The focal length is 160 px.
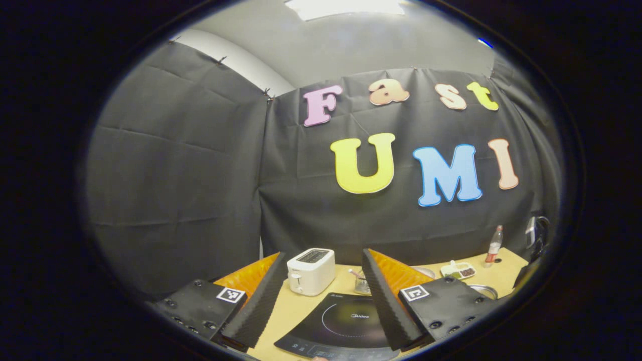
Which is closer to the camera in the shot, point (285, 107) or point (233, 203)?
point (233, 203)

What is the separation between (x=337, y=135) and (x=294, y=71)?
2.386 meters

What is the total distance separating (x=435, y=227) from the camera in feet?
1.934

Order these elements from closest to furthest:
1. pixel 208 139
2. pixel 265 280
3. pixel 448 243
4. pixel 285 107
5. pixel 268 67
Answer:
pixel 265 280
pixel 448 243
pixel 208 139
pixel 285 107
pixel 268 67

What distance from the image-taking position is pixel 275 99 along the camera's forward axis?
124.8 cm

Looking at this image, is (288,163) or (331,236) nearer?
(331,236)

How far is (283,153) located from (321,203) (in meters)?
0.467

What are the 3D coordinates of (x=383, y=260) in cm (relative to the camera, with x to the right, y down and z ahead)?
(5.5, 7.7, 11.8)

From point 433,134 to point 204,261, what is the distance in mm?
1375

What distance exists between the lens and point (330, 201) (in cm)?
81.5

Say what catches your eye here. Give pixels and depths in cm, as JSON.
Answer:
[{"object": "toaster", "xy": [311, 271], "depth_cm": 46.0}]

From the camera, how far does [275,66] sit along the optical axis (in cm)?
203.8

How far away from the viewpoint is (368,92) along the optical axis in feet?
2.877

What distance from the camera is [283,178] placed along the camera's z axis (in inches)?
37.48

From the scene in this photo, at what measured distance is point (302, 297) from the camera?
1.478 ft

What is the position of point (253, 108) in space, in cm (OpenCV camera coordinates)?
(-55.1, -69.4, 110.1)

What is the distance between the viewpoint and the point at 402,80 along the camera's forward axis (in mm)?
780

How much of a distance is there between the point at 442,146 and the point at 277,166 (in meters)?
0.974
